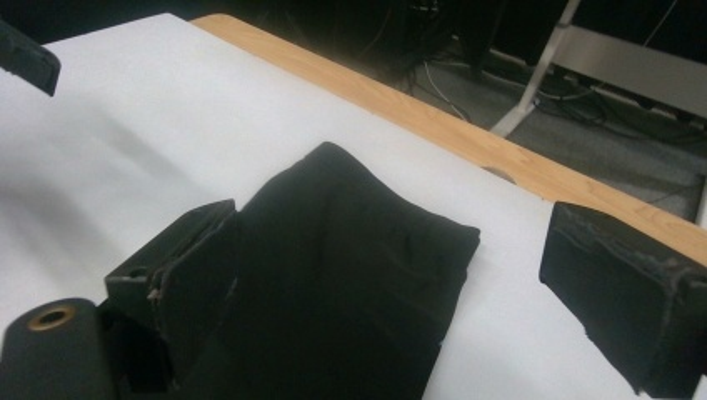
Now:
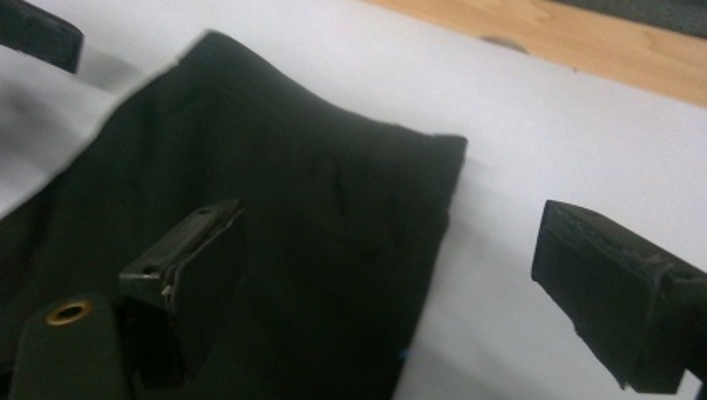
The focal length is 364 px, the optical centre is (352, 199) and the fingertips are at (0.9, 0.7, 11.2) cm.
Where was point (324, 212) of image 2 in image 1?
[399, 260]
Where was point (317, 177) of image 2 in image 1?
[394, 239]
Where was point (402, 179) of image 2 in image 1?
[445, 246]
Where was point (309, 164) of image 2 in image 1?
[389, 231]
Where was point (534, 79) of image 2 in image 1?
[518, 200]
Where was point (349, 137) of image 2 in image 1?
[414, 219]
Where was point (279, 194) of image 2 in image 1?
[371, 247]
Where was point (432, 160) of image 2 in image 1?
[462, 238]
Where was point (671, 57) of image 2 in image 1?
[600, 199]
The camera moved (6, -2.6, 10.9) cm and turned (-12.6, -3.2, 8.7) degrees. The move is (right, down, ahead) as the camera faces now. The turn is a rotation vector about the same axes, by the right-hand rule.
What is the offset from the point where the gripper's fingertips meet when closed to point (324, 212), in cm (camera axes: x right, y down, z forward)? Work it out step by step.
In image 1: (399, 260)
Lens distortion: small
Corrected for the turn = (399, 260) rotated by (12.6, 3.2, -8.7) degrees = (422, 171)
Shift in x = 422 - 324 = 98 px
Pixels from centre = 422 - 352 = 70 px
Depth = (focal length × move right - pixels from centre × move ahead) / shift = (364 × 6 - 70 × 10.9) / 98 = (2184 - 763) / 98 = 1421 / 98 = 14.5 cm
Right of the camera = (x - centre x) × depth / focal length = (324 - 352) × 14.5 / 364 = -1.1 cm
Down from the camera = (y - centre y) × depth / focal length = (212 - 199) × 14.5 / 364 = 0.5 cm
From the fingertips = (right, down, depth) - fingertips = (-1.1, 0.5, 14.5) - (0.9, 0.7, 11.2) = (-2.0, -0.2, 3.3) cm
Is that point where the fingertips would close? no
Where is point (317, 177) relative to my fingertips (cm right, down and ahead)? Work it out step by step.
In image 1: (394, 239)
Lens distortion: small
Corrected for the turn = (394, 239) rotated by (12.6, 3.2, -8.7) degrees = (414, 150)
Shift in x = 414 - 317 = 97 px
Pixels from centre = 414 - 352 = 62 px
Depth = (focal length × move right - pixels from centre × move ahead) / shift = (364 × 6 - 62 × 10.9) / 97 = (2184 - 675.8) / 97 = 1508.2 / 97 = 15.5 cm
Right of the camera = (x - centre x) × depth / focal length = (317 - 352) × 15.5 / 364 = -1.5 cm
Down from the camera = (y - centre y) × depth / focal length = (177 - 199) × 15.5 / 364 = -0.9 cm
From the fingertips = (right, down, depth) - fingertips = (-1.5, -0.9, 15.5) - (0.9, 0.7, 11.2) = (-2.4, -1.6, 4.3) cm
Is that point where the fingertips would close? no
